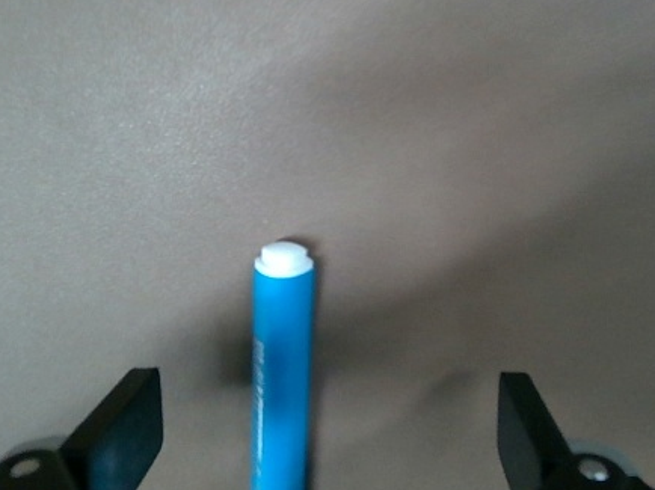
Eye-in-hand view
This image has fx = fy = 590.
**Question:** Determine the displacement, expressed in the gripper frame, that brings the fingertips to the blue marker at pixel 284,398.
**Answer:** left 14 millimetres, down 1 millimetre, back 5 millimetres

